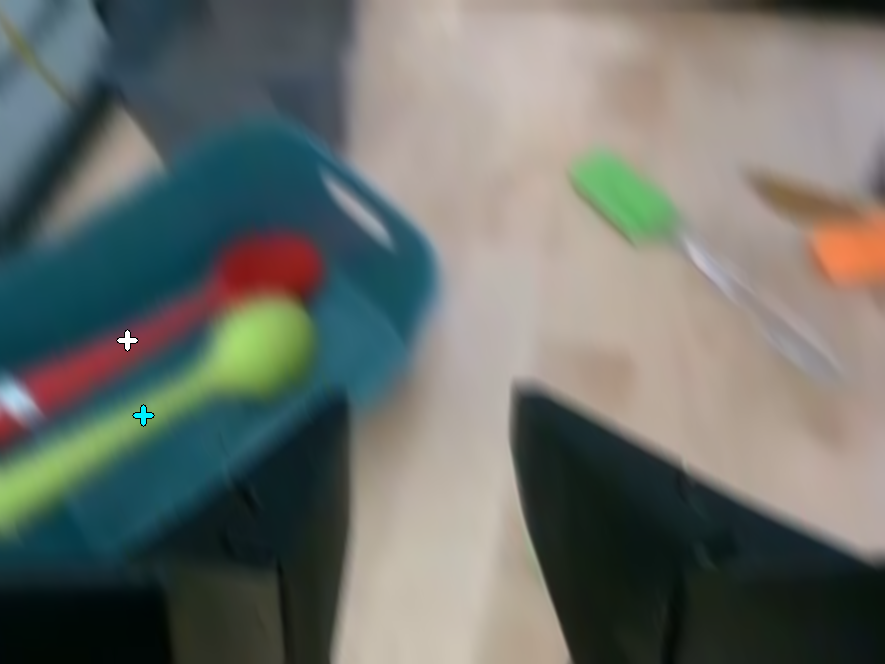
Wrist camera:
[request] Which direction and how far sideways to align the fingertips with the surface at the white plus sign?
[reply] 4.7 inches to the left
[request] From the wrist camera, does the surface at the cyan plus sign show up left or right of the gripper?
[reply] left
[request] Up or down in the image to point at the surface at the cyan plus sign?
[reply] down
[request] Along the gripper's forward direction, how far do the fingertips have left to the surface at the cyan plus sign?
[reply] 5.4 inches
